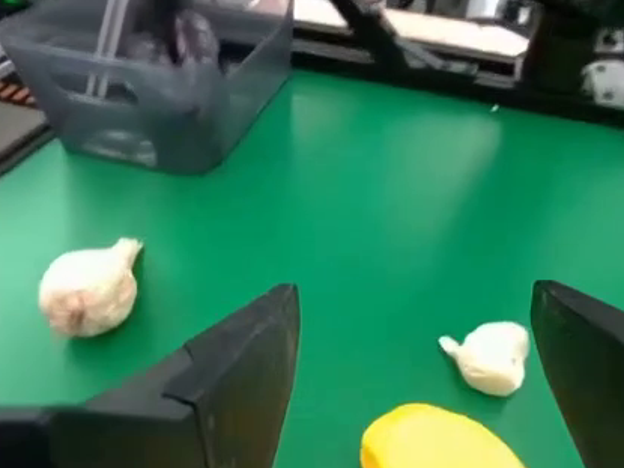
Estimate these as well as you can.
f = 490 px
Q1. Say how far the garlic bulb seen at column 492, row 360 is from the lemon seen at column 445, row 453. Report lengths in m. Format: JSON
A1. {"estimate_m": 0.066}

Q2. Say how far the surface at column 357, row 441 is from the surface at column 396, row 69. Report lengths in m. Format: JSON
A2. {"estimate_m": 0.338}

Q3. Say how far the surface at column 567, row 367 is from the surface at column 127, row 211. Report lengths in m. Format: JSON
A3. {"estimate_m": 0.298}

